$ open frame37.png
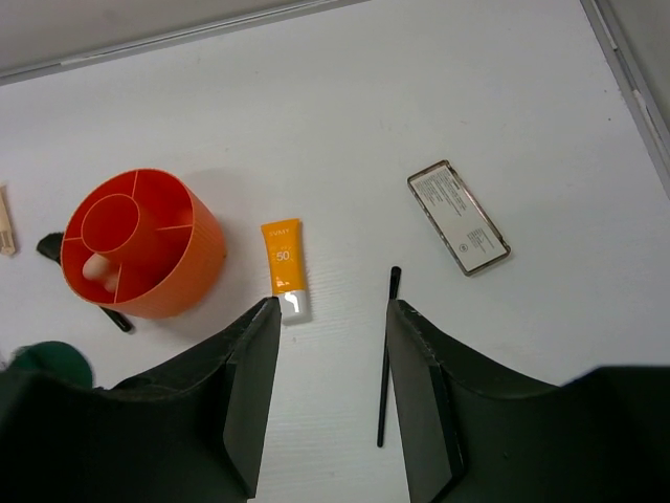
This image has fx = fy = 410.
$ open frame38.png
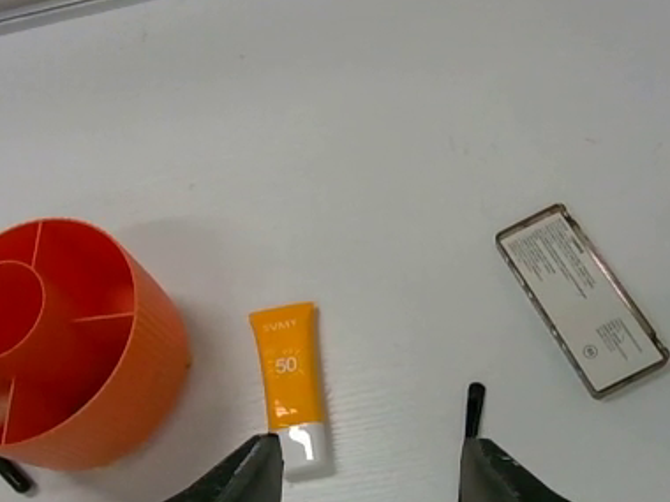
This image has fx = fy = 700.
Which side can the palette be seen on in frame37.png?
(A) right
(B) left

(A) right

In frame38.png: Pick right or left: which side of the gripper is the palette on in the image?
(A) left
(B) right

(B) right

